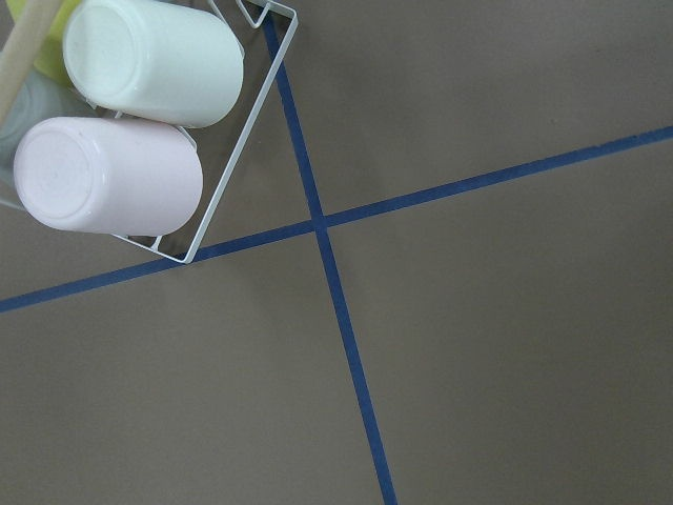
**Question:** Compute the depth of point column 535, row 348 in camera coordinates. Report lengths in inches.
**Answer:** 15.2 in.

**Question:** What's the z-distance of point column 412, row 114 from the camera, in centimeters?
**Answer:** 40.2 cm.

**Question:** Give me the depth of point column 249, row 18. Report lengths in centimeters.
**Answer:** 39.7 cm.

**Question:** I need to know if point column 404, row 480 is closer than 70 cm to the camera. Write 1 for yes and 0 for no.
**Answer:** 1

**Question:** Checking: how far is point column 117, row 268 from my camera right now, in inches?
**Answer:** 15.8 in.

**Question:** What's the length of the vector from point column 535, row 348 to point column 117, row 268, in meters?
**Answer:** 0.343 m.

